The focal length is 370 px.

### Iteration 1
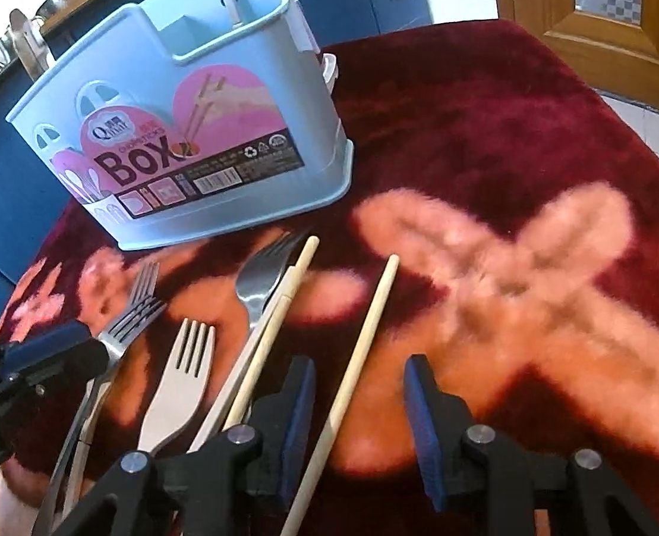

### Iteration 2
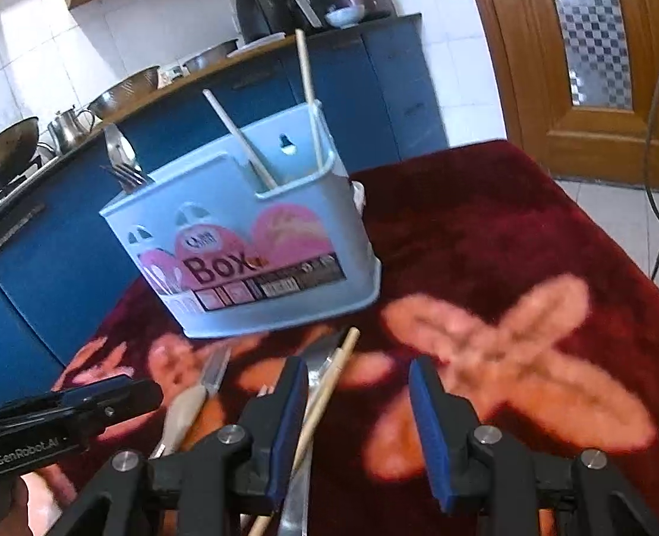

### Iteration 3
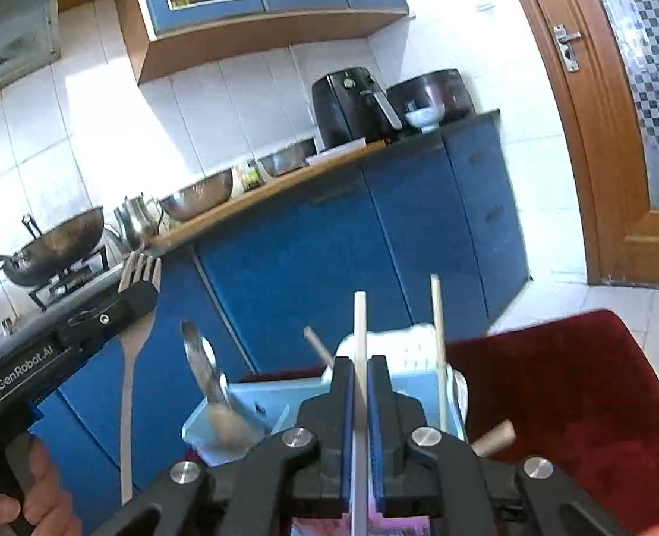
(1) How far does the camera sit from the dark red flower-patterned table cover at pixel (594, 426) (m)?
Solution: 0.237 m
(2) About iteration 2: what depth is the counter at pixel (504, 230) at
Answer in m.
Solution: 0.280 m
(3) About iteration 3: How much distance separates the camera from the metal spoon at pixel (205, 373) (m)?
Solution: 0.271 m
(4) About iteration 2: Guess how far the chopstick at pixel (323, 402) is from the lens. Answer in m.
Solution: 0.193 m
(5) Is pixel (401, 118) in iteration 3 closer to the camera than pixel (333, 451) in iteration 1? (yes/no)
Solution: No
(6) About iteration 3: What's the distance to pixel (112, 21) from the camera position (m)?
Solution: 0.911 m
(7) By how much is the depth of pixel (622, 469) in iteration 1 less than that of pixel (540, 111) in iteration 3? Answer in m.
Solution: 1.070 m
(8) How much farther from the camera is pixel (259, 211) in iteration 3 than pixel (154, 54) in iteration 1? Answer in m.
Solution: 0.636 m
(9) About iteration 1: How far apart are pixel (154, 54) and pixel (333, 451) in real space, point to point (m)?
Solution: 0.173 m
